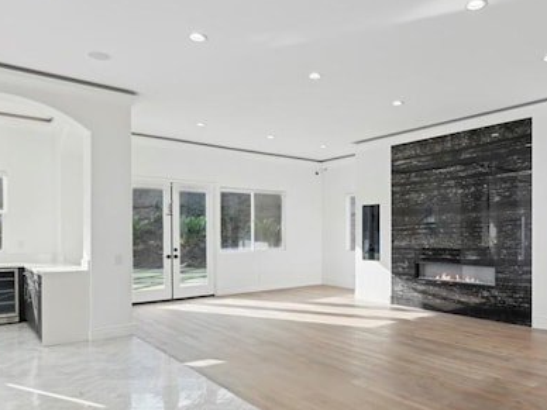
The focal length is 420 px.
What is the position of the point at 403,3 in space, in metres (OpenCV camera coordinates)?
(1.02, -1.56, 3.27)

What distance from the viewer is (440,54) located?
4118 millimetres

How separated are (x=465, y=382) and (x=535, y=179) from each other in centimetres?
338

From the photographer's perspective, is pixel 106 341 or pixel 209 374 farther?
pixel 106 341

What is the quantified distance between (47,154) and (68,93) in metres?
2.31

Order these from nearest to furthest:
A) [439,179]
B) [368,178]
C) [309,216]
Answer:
1. [439,179]
2. [368,178]
3. [309,216]

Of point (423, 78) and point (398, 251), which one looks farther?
point (398, 251)

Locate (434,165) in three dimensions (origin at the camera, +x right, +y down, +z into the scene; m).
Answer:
(2.76, -0.67, 6.89)

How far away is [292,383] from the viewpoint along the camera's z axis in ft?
12.0

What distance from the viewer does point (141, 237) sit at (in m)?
8.44

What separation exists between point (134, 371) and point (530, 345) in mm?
4321

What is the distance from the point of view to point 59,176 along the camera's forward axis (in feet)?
24.2

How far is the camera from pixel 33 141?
742 cm

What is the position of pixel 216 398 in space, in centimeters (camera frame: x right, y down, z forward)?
(-45, 158, 344)

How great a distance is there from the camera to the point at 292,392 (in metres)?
3.47

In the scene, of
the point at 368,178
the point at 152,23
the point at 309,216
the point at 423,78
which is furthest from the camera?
the point at 309,216

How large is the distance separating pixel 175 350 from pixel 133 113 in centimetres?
368

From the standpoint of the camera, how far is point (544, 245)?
521cm

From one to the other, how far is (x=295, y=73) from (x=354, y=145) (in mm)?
3982

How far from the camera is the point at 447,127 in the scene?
21.9 feet

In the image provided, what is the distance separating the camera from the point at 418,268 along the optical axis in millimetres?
7173

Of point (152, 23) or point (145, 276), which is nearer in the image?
point (152, 23)

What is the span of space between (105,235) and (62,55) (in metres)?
2.08
